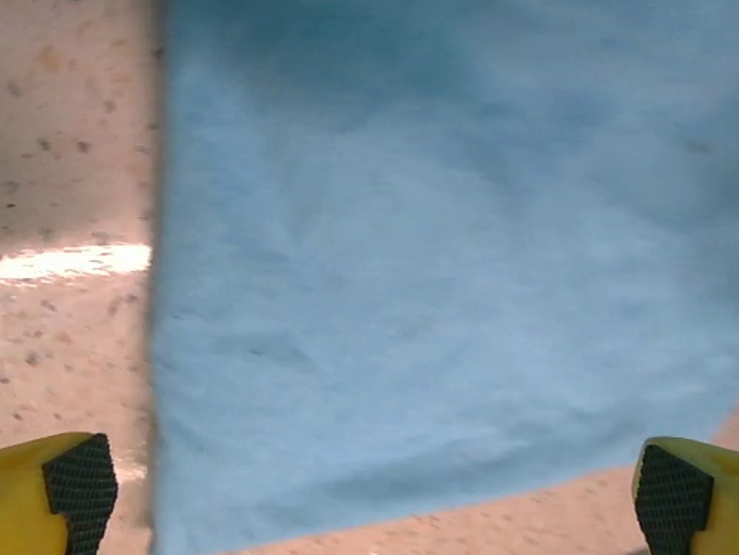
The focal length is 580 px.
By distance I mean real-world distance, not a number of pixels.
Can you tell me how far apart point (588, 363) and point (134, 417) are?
0.524 feet

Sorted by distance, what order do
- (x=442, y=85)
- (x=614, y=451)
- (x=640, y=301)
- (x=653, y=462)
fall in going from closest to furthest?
(x=653, y=462)
(x=442, y=85)
(x=640, y=301)
(x=614, y=451)

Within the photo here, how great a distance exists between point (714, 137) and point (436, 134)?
0.349 feet

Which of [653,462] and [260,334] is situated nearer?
[653,462]

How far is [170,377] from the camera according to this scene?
14.5 centimetres

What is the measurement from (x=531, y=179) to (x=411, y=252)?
41mm

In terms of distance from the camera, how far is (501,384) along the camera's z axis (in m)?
0.201

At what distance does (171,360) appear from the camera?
0.470 feet

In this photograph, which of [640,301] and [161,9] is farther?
[640,301]

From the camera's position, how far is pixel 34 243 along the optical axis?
116 millimetres

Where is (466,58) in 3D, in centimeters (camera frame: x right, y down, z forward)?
(2.3, -5.2, 13.5)

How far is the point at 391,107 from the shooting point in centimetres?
13.4

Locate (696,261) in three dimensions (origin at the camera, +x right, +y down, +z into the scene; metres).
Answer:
(0.123, -0.006, 0.219)

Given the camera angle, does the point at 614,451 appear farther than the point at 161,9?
Yes

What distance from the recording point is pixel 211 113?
11.7cm

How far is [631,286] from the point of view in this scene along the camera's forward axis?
208 mm

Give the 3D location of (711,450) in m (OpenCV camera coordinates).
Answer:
(0.050, 0.025, 0.085)

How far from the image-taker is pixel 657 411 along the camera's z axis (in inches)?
10.45

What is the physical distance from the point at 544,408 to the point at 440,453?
0.150ft

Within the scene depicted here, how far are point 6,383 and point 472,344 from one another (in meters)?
0.126

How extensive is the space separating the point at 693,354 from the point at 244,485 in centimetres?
19.7

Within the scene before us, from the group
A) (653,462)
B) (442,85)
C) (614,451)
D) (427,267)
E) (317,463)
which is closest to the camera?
(653,462)

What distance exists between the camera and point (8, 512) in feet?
0.229
